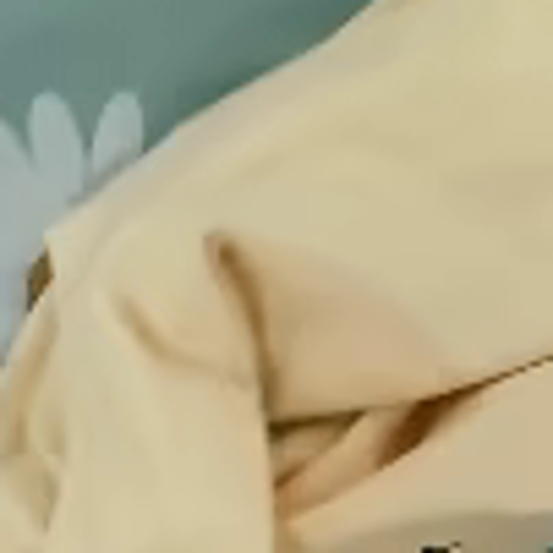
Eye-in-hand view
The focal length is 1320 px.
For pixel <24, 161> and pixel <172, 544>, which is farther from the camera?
pixel <24, 161>
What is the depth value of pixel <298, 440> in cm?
34.8 cm
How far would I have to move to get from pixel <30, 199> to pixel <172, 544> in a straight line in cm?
10.8 cm
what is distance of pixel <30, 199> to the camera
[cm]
35.9 cm
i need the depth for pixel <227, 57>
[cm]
36.9 cm
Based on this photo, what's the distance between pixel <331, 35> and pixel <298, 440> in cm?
11.3 cm
